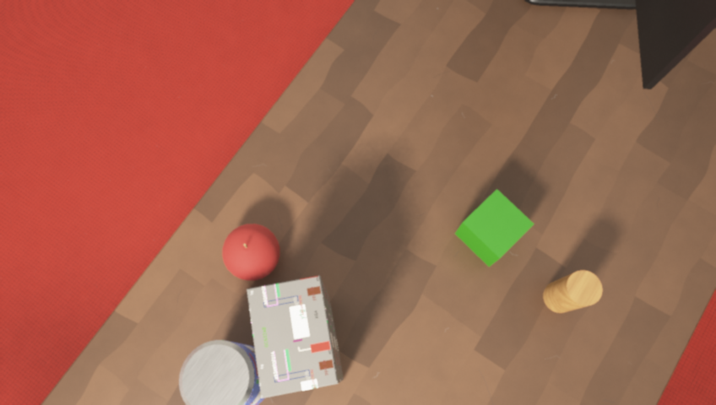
**Question:** Determine whether the can seen at (x=220, y=375) or the cube seen at (x=493, y=228) is closer to the camera.
**Answer:** The can.

**Question:** How far off is the box seen at (x=294, y=337) from the can seen at (x=220, y=375)?
**Answer:** 8.4 cm.

**Question:** how far is it point (x=556, y=203) to the cube seen at (x=493, y=228)
**Answer:** 11.0 cm.

**Question:** Taking depth into account, what's the distance between the cylinder seen at (x=572, y=292) and point (x=570, y=5)?
**Answer:** 38.2 cm.

**Question:** In three-dimensional space, how far apart are point (x=195, y=380) and point (x=359, y=369)?
**Answer:** 18.7 cm.

